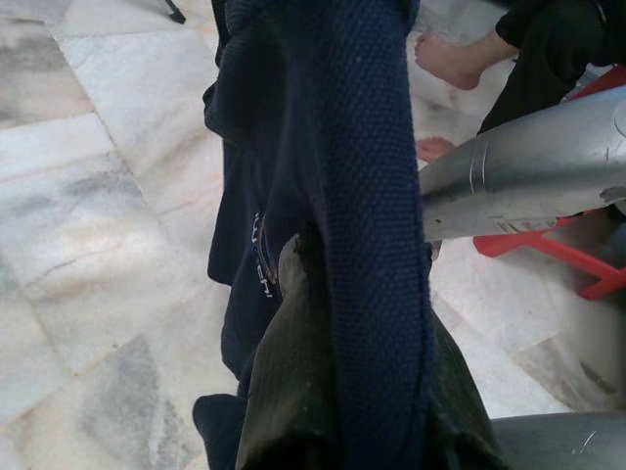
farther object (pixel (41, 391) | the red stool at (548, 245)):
the red stool at (548, 245)
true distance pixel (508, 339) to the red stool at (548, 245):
0.237 m
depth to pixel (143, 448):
0.684 m
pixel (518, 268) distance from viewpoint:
0.992 m
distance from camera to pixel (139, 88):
0.937 m
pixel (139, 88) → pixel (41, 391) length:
0.683 m
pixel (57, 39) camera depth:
0.942 m
